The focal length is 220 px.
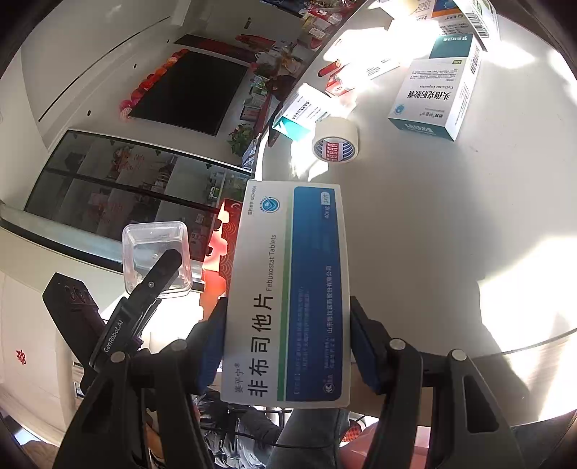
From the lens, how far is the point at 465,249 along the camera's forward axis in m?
0.109

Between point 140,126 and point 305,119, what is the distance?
88.51 inches

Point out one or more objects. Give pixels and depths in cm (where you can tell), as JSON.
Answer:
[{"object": "tape roll", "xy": [336, 140]}, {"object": "cefixime capsule box", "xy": [436, 97], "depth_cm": 11.7}, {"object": "white-and-blue Febuxostat tablet box", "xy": [289, 288], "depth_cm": 10.9}]

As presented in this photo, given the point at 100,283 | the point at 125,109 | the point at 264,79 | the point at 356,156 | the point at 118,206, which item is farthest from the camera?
the point at 264,79

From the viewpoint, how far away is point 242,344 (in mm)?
96

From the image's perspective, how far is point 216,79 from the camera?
2.348 m

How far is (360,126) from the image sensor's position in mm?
234

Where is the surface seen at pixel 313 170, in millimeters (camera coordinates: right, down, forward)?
(39, -109, 323)

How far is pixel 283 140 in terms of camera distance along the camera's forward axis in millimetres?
490

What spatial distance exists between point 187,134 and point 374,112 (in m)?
2.264

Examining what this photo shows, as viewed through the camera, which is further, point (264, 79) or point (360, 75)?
point (264, 79)

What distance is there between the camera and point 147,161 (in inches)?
58.07

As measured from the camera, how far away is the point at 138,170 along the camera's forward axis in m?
1.420

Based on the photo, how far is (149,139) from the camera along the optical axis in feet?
5.527

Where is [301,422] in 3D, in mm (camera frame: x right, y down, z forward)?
(25, 322, 298)

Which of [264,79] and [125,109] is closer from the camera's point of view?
[125,109]

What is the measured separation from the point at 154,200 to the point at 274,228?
1.697m

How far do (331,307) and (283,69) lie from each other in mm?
3863
